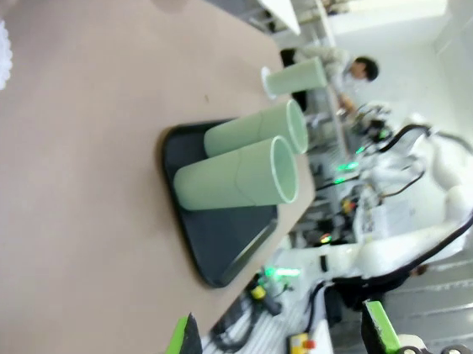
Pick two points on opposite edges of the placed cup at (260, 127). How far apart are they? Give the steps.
Real size: about 16.4 cm
Opposite edges: (209, 129), (306, 126)
Apparent size = sqrt((306 - 209)^2 + (129 - 126)^2) = 97 px
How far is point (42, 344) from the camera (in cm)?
20.8
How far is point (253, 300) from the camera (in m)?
0.862
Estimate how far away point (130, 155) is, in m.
0.356
